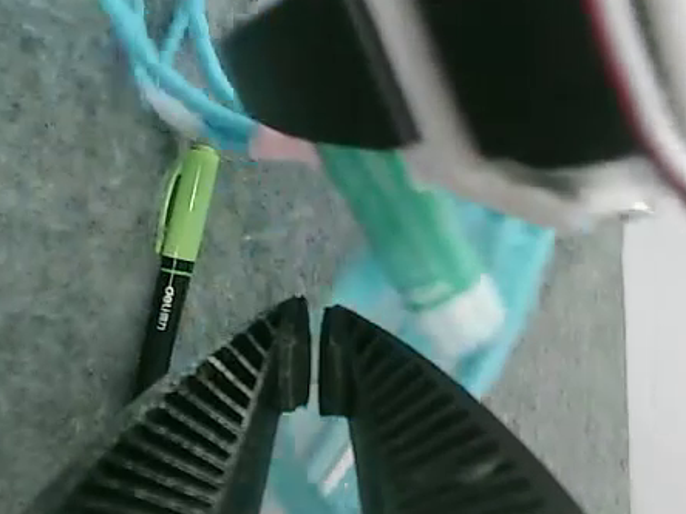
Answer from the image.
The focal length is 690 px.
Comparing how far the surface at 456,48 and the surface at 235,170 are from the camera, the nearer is the surface at 456,48.
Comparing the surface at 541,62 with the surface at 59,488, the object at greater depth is the surface at 59,488.
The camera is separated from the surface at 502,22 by 0.067 m.
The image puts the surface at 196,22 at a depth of 0.237 m.
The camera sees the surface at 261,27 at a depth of 0.096 m.
